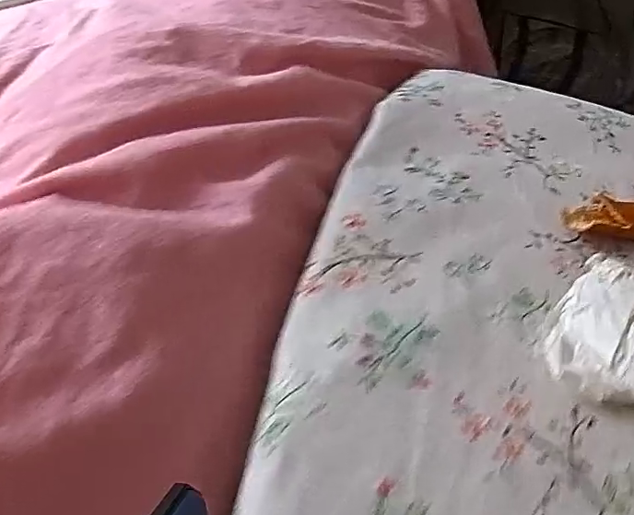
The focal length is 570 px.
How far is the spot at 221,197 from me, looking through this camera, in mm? 260 millimeters.
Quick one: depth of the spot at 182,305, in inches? 8.7 inches.
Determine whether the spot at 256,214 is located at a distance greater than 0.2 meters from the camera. Yes.
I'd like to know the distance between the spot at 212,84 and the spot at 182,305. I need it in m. 0.133 meters.
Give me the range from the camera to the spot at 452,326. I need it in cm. 22.5 centimeters.
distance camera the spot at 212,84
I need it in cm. 29.5 centimeters.
